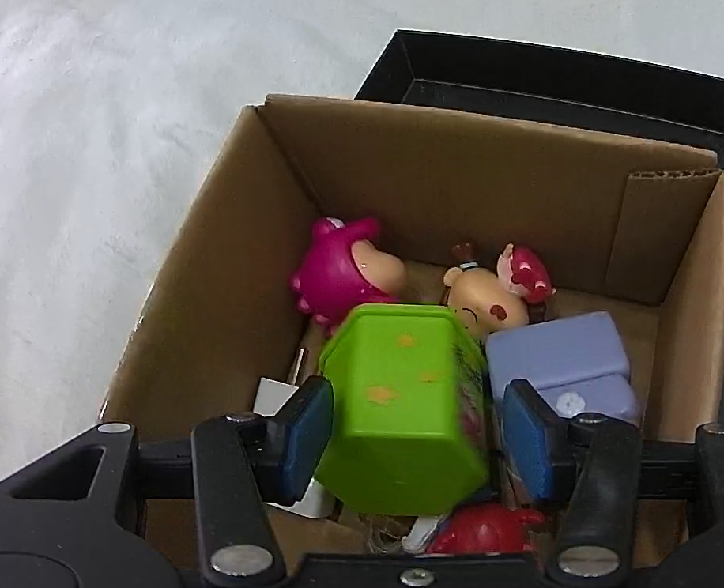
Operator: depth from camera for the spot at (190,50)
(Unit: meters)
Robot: 0.351 meters
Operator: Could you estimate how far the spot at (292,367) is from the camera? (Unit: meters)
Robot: 0.214 meters
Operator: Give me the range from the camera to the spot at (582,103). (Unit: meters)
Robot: 0.249 meters
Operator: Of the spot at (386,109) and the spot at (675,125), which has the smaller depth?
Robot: the spot at (386,109)
